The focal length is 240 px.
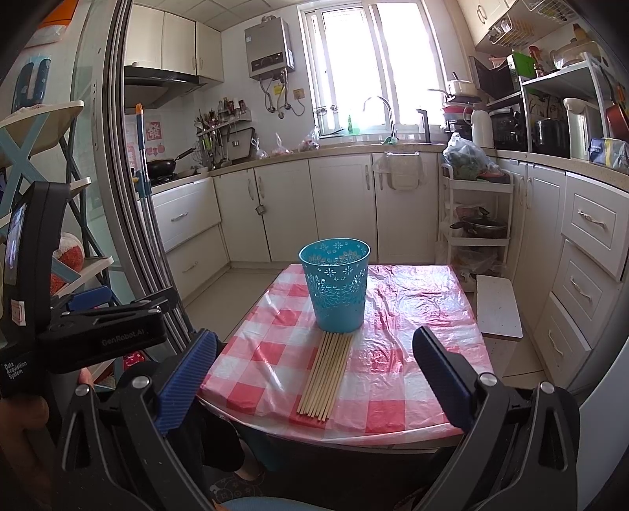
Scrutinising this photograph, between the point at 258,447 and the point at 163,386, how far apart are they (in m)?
0.561

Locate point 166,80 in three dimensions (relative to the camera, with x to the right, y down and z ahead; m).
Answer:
(-0.991, -1.225, 1.036)

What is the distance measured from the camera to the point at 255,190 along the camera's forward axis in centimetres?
149.6

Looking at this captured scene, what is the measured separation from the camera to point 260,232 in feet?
5.351

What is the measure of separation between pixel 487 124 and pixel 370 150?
2.474ft

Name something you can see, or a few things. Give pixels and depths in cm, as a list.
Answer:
- turquoise basket [336,289]: 41.4 cm

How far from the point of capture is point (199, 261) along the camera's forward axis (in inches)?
59.19

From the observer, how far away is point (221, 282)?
66.00 inches

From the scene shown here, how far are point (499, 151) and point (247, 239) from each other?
5.690 feet

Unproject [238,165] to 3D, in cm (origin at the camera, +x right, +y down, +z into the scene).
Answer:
(-50.4, -64.8, 145.1)

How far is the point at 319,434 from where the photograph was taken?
0.272 metres

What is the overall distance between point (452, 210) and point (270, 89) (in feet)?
5.524

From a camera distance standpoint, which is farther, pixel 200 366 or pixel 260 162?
pixel 260 162

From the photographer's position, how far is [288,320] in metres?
0.526

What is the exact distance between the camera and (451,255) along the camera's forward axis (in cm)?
109.6

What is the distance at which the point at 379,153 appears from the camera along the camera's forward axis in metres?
1.193

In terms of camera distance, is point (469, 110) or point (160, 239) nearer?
point (160, 239)
